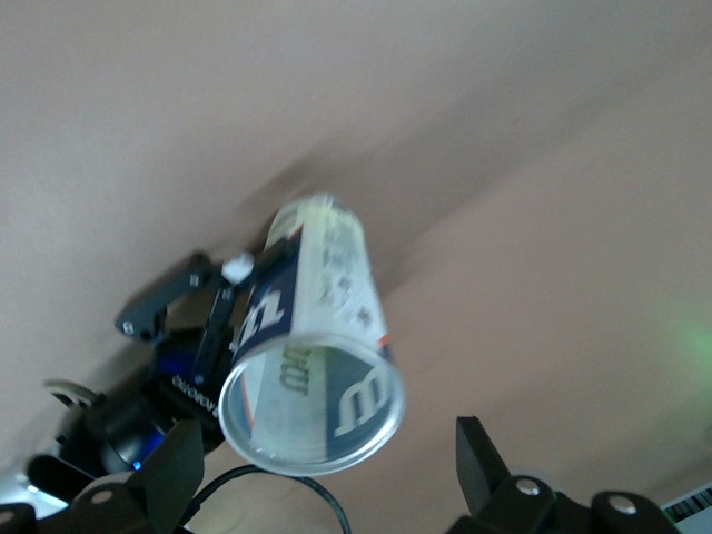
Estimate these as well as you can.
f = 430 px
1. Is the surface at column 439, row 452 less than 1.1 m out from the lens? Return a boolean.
true
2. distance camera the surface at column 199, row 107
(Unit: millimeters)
310 mm
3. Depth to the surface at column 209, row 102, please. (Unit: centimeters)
30.9 cm
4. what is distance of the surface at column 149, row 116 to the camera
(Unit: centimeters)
30.9 cm
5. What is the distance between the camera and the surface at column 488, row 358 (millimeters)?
451 mm
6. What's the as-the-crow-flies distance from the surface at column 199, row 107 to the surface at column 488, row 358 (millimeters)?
358 mm
